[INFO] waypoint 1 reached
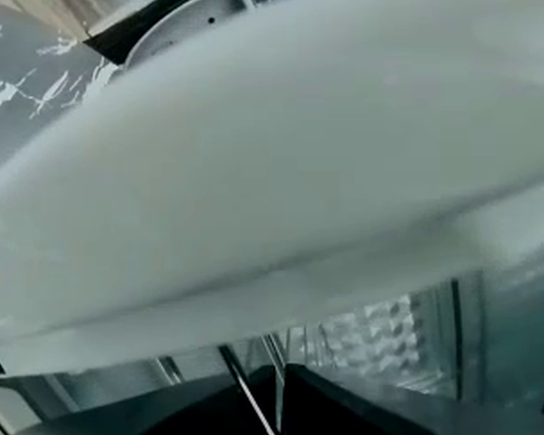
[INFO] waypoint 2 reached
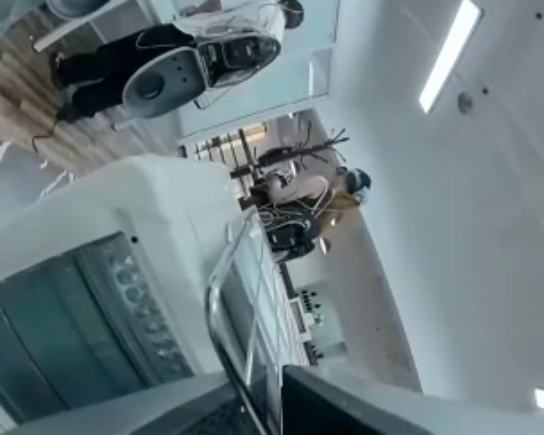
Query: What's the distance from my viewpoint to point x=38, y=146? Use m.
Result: It's about 1.23 m away.
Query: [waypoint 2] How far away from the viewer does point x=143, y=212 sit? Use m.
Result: The depth is 0.11 m.
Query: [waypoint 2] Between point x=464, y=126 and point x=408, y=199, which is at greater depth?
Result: The more distant is point x=408, y=199.
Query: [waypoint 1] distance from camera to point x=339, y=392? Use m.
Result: Maybe 0.07 m.
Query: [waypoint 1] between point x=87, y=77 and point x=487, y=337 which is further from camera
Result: point x=487, y=337
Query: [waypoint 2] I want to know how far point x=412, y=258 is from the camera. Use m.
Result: Estimated at 3.23 m.
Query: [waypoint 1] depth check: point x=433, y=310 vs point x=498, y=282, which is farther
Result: I'd go with point x=433, y=310.
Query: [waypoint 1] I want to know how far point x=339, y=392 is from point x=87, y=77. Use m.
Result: ~0.25 m
